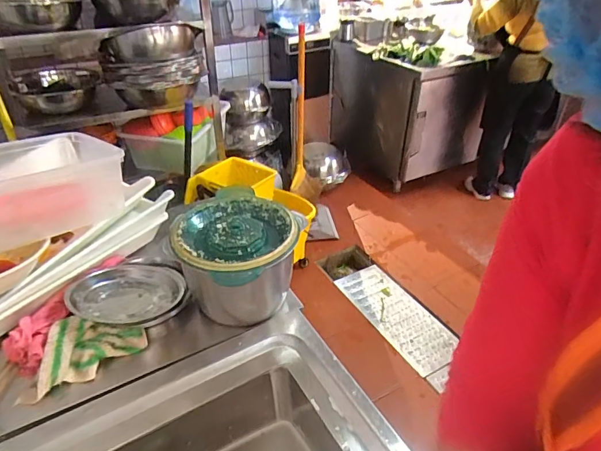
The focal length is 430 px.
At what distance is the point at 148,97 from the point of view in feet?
5.27

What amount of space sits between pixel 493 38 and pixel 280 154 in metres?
1.40

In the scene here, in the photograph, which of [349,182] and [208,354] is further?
[349,182]

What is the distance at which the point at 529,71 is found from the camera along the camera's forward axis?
229.8cm

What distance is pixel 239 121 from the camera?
7.994 ft

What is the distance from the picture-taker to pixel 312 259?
210.3 cm

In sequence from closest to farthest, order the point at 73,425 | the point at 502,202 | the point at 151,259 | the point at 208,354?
the point at 73,425 < the point at 208,354 < the point at 151,259 < the point at 502,202

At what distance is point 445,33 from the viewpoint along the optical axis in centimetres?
260.0

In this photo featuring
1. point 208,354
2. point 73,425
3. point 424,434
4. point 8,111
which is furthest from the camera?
point 8,111

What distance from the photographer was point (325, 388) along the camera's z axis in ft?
1.88

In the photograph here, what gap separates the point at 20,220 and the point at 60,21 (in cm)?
106.7

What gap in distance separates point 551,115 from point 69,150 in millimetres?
2509

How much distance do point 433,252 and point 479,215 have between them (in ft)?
1.93

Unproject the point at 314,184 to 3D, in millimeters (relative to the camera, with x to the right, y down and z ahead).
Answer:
(82, -240, 2519)

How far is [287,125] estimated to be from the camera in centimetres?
273.2

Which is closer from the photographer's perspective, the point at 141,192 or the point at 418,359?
the point at 141,192

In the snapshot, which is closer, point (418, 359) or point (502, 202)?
point (418, 359)

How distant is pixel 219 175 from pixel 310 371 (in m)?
1.18

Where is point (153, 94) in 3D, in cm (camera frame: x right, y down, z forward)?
(-55.1, -49.0, 159.5)

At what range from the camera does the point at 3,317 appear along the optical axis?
612 mm

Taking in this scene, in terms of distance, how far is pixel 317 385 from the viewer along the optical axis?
580 millimetres

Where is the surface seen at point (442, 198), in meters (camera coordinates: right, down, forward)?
(0.883, -0.170, 2.643)

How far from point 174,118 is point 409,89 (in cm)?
135.6
